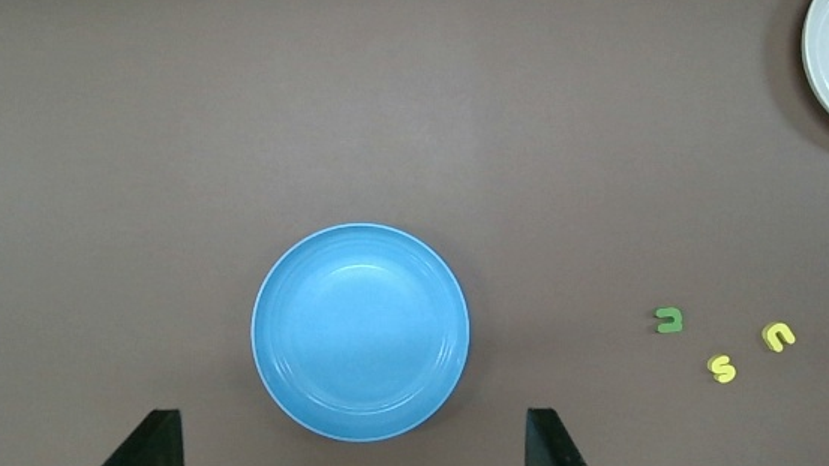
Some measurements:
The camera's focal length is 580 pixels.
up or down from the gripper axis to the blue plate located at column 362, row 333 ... down
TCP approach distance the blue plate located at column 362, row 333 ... 375 millimeters
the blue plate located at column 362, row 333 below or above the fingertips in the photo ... above
